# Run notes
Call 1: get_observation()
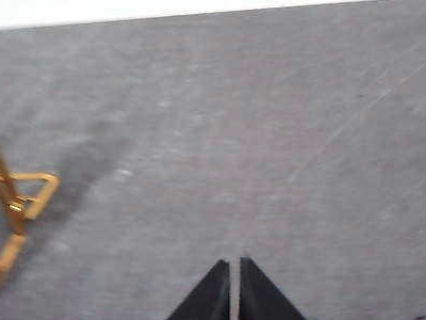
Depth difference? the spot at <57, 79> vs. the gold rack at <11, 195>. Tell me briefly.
Roughly 232 mm farther from the camera.
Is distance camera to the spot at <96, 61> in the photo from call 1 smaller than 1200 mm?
Yes.
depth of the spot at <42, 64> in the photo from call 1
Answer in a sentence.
The camera is 600 mm from the spot at <42, 64> in the photo from call 1.
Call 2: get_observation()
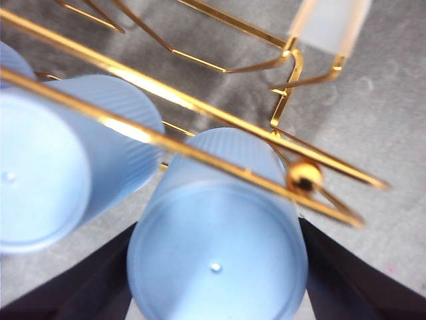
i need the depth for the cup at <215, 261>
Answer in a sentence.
Its depth is about 90 mm.
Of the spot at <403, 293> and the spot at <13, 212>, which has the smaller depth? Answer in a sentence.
Pretty sure it's the spot at <403, 293>.
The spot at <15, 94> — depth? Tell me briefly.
95 mm or so.
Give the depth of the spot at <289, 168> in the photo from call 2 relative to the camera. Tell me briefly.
Somewhere near 185 mm.
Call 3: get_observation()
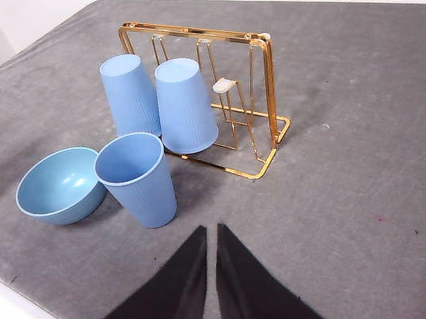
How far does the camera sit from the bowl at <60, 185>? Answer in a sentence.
That's 521 mm.
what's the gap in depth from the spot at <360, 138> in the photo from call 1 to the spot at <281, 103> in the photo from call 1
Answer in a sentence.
My estimate is 64 mm.
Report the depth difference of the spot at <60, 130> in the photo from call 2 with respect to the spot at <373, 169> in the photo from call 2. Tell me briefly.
Roughly -150 mm.
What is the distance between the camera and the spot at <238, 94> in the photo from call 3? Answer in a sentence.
The depth is 616 mm.
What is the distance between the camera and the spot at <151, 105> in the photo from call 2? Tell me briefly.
184 mm.
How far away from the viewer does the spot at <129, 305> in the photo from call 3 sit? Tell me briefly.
76 mm, roughly.
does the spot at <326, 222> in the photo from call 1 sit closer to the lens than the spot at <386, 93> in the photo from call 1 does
Yes.
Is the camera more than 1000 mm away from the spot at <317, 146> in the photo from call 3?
No.
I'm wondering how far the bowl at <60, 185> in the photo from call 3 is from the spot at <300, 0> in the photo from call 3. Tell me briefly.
roughly 650 mm
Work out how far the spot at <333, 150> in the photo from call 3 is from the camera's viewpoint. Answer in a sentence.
The camera is 487 mm from the spot at <333, 150> in the photo from call 3.
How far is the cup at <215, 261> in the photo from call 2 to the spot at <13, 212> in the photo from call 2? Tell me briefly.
Looks like 70 mm.
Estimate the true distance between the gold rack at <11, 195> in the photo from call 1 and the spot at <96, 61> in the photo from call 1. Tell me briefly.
~298 mm
